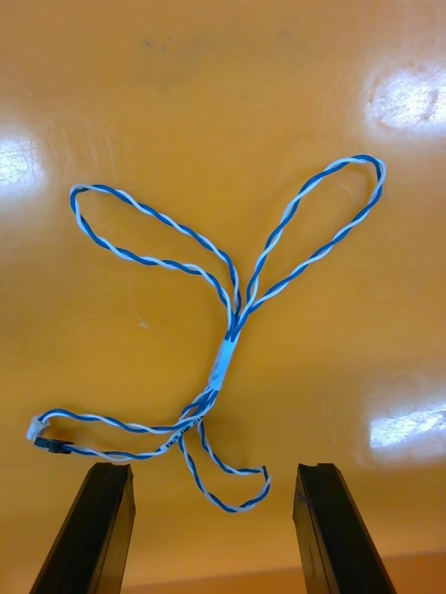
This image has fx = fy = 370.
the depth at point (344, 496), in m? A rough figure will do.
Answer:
Roughly 0.09 m.
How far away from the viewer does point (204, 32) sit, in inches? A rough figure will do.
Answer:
The depth is 4 in.
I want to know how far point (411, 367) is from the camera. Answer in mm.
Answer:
About 134 mm from the camera.
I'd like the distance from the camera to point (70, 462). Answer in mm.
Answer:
The camera is 144 mm from point (70, 462).
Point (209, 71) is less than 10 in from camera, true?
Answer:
Yes
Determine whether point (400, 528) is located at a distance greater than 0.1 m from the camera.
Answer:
Yes
